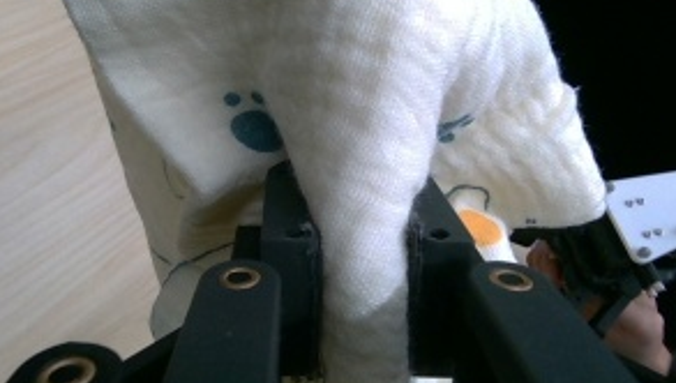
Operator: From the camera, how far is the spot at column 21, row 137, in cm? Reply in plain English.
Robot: Its depth is about 29.4 cm.
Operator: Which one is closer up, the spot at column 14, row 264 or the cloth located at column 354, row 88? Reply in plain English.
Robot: It looks like the cloth located at column 354, row 88 is nearer.
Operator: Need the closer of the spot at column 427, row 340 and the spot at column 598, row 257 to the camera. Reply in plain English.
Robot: The spot at column 427, row 340 is closer to the camera.
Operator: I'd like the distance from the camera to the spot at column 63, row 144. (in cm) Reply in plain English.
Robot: Approximately 30.8 cm.
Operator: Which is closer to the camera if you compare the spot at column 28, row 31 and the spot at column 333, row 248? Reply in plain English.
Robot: The spot at column 333, row 248, by the look of it.
